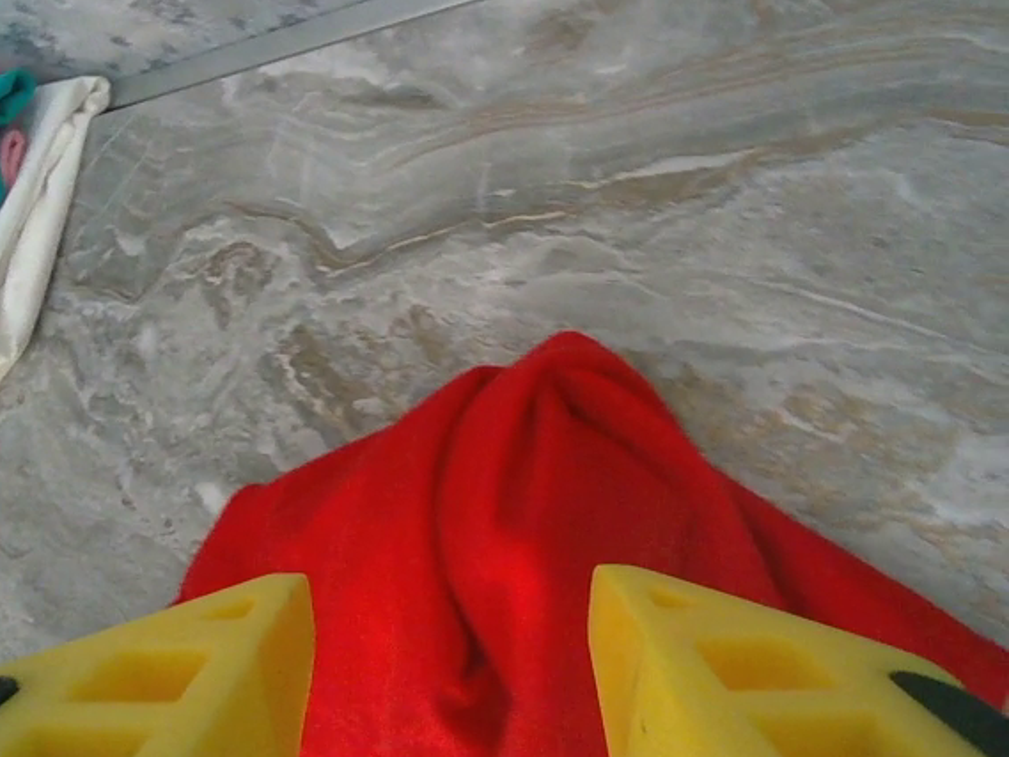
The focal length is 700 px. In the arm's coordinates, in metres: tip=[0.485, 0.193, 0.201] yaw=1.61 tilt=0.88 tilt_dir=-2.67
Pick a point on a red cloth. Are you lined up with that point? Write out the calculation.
Red cloth: at (451, 534)
Where the gripper would land, going straight down: (677, 588)
Offset right in the picture ≈ -0.041 m
Offset up in the picture ≈ 0.015 m
Picture right, in the arm's axes = (cos(yaw), sin(yaw)) = (cos(1.61), sin(1.61)) = (-0.039, 0.999)
Picture up, in the arm's axes = (-sin(yaw), cos(yaw)) = (-0.999, -0.039)
Move = offset right * picture right + offset up * picture up = -0.041 * (-0.039, 0.999) + 0.015 * (-0.999, -0.039) = (-0.013, -0.042) m
New position = tip + move = (0.485, 0.193) + (-0.013, -0.042) = (0.472, 0.151) m
Distance to move = sqrt((-0.013)^2 + (-0.042)^2) = 0.044 m
Lined up (within 0.02 m)? 0.044 >= 0.02, so no
